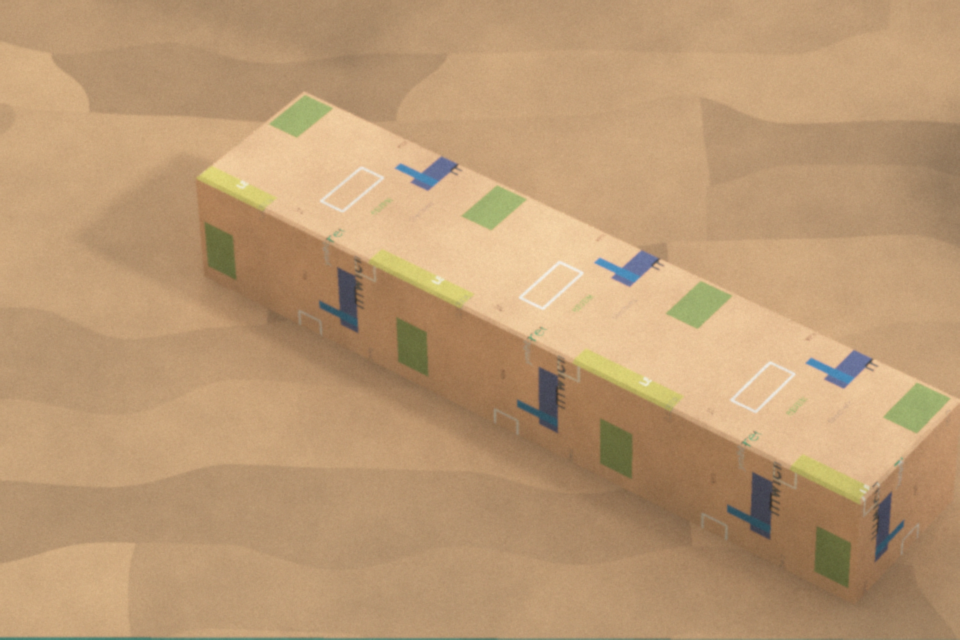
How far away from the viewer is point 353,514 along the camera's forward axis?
954 millimetres

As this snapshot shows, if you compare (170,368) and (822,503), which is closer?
(822,503)

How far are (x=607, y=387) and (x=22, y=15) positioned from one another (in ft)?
0.830

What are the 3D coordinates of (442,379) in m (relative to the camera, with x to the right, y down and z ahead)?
(-0.009, 0.015, 0.980)

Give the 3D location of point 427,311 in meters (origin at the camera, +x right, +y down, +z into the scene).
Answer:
(-0.013, -0.002, 0.968)

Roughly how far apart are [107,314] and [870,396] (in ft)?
0.677

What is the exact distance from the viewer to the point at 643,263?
0.968 m

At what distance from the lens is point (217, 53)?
3.582ft

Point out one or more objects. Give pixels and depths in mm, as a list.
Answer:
- box (583, 344): 947 mm

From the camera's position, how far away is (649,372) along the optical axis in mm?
939

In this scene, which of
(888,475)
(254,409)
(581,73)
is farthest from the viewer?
(581,73)

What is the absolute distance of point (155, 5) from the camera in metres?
1.109

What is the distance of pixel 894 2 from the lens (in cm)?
110.3

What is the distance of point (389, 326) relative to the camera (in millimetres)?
981

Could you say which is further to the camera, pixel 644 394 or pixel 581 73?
pixel 581 73

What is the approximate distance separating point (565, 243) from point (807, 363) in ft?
0.240

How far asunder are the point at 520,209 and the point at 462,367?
0.044m

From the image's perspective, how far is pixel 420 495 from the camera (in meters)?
0.958
